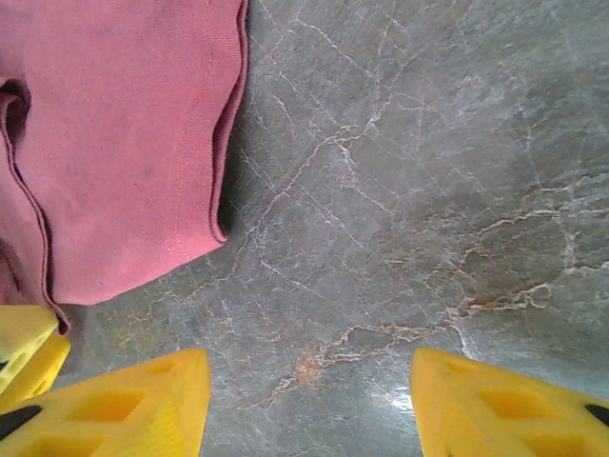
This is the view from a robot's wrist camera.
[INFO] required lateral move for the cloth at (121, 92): left
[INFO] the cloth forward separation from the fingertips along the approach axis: 10 centimeters
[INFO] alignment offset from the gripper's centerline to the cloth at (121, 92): left by 8 centimeters and up by 5 centimeters
